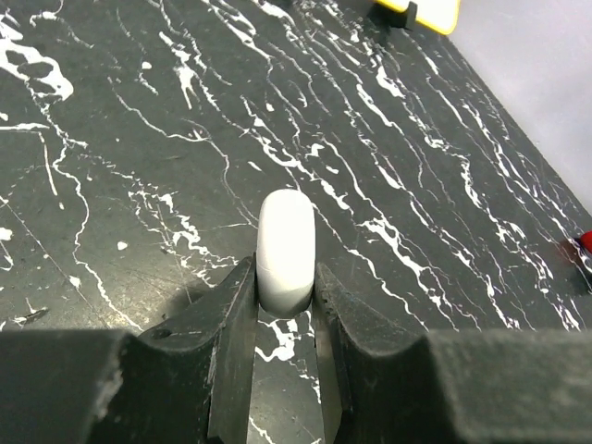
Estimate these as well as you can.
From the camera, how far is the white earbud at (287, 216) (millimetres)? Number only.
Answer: 124
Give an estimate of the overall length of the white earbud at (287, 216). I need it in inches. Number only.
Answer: 1.8
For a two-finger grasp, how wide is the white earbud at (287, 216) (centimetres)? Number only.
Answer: 2.0
